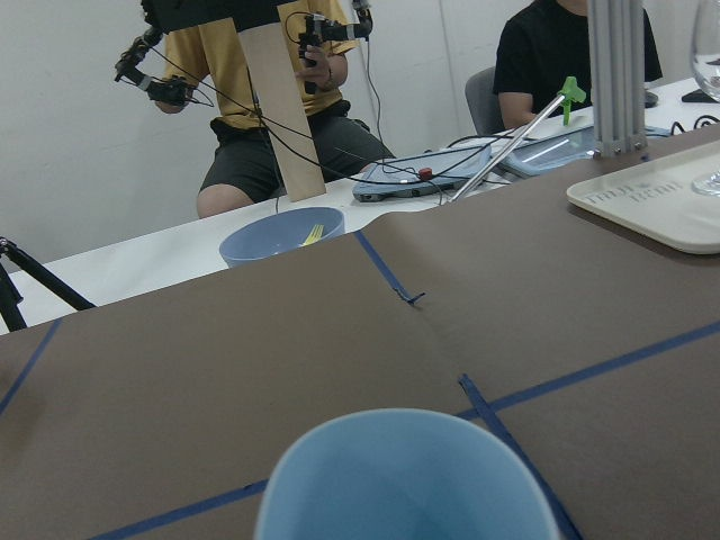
does the spot at [476, 24] exceed 300 cm in distance from the camera
no
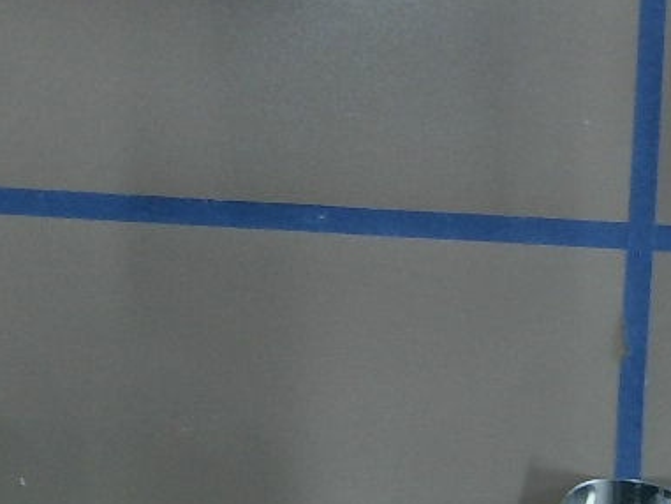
does the spot at [578, 140] exceed 60 cm in distance from the camera
no
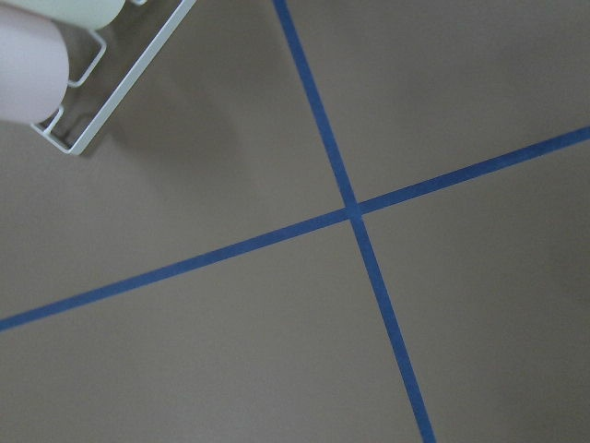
does the spot at [438, 361] exceed 14 cm in distance from the camera
yes
